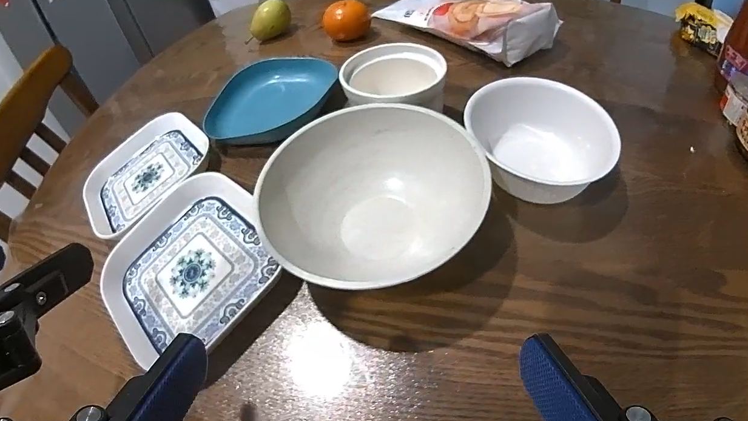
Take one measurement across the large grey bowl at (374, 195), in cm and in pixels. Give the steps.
True size ≈ 14.0 cm
Edges: (257, 220), (489, 172)
Apparent size = √((489 − 257)² + (220 − 172)²) = 237 px
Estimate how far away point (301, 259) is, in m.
0.213
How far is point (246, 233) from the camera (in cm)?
27.4
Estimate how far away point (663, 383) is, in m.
0.164
